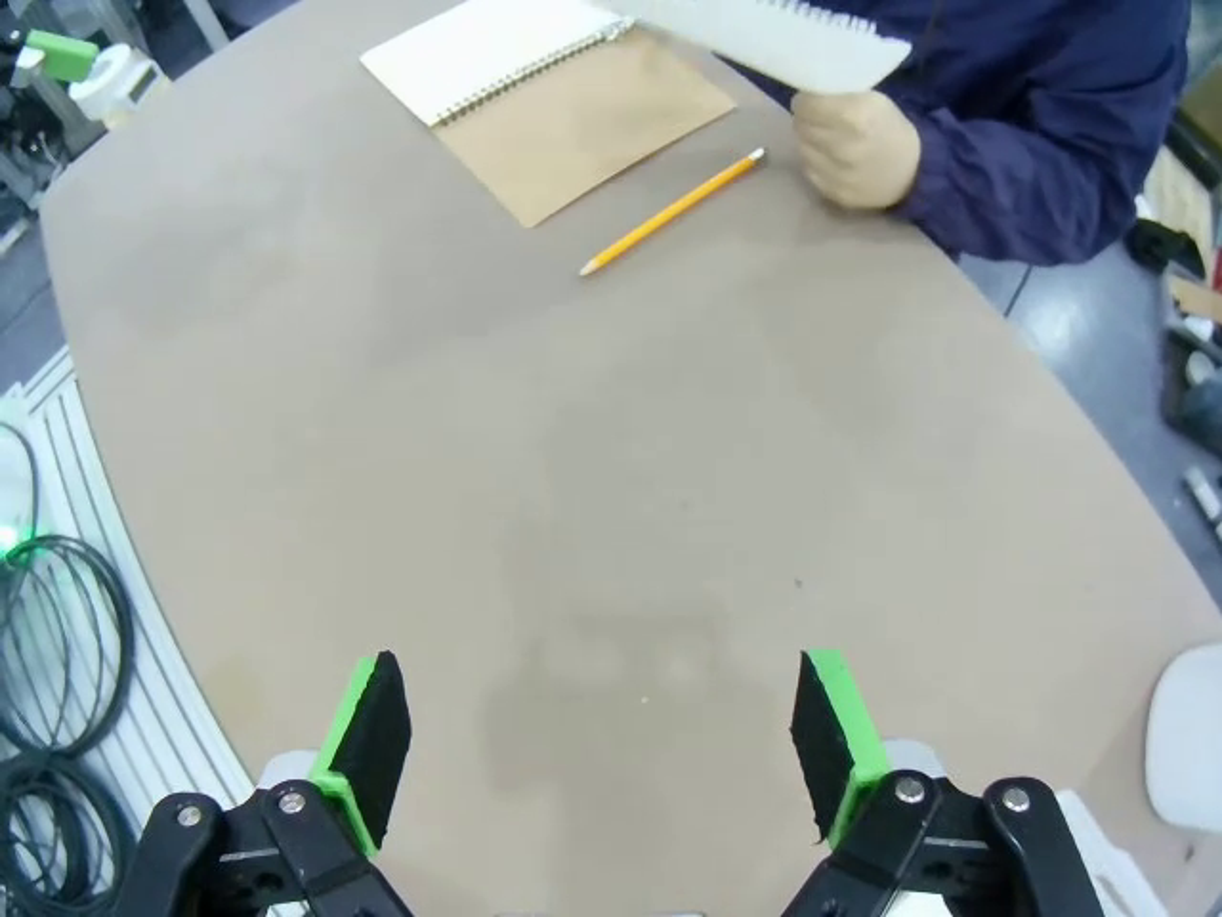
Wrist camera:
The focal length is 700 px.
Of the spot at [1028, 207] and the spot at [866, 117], the spot at [1028, 207] is lower.
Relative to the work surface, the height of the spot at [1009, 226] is 25 mm.
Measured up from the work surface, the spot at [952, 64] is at 49 mm.
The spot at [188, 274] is 0 mm above the work surface.
